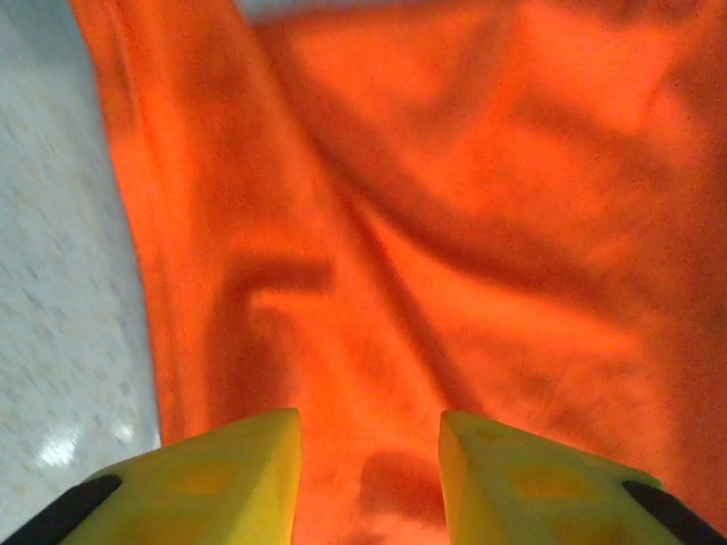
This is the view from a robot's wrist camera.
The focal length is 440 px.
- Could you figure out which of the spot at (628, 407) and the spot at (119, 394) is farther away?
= spot at (628, 407)
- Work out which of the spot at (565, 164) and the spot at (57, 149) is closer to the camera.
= spot at (57, 149)
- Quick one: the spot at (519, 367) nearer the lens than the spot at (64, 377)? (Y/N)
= N
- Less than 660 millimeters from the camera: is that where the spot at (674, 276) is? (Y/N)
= Y
